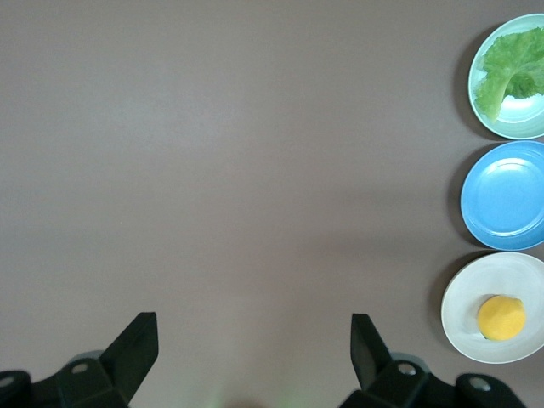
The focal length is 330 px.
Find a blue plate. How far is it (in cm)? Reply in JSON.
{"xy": [503, 187], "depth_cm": 59.2}
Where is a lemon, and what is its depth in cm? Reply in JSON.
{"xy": [501, 314], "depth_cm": 59.4}
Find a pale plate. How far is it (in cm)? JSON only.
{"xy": [508, 274], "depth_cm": 62.2}
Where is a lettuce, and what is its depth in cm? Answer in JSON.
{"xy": [512, 64], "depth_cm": 54.7}
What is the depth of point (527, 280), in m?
0.624
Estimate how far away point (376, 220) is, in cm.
61.7
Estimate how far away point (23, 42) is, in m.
0.574
